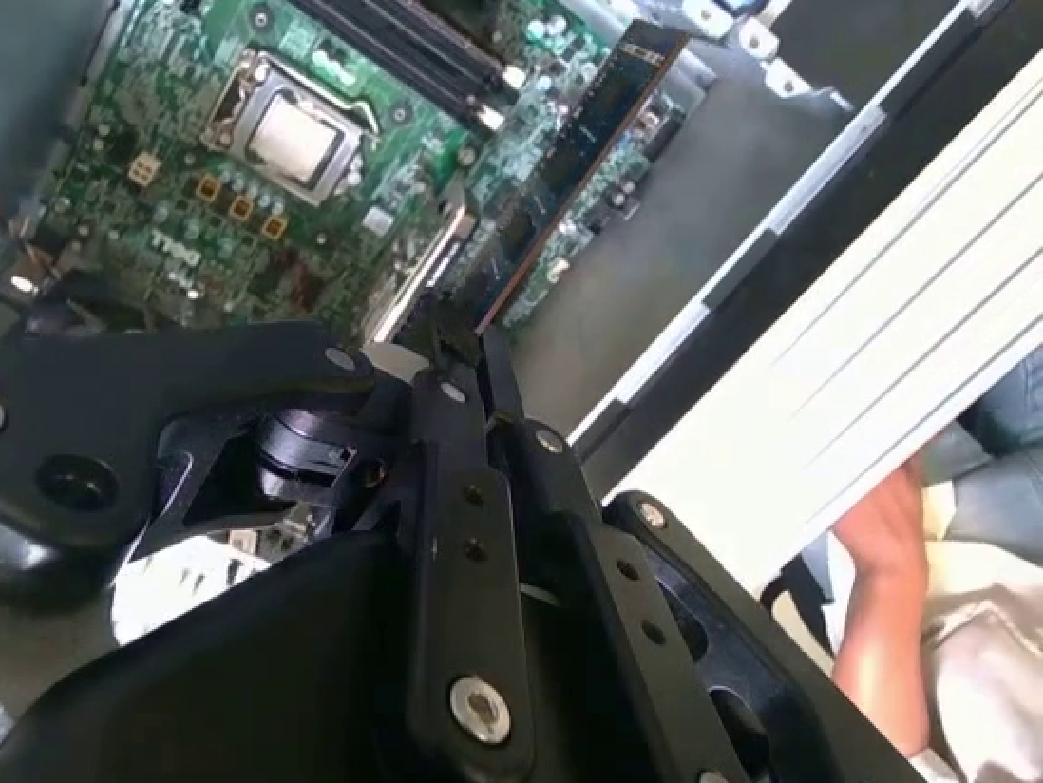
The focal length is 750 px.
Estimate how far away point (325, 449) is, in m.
0.106
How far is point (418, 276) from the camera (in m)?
0.334
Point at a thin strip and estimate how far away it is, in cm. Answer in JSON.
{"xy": [570, 151], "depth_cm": 15.1}
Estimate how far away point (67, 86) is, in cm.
34.2
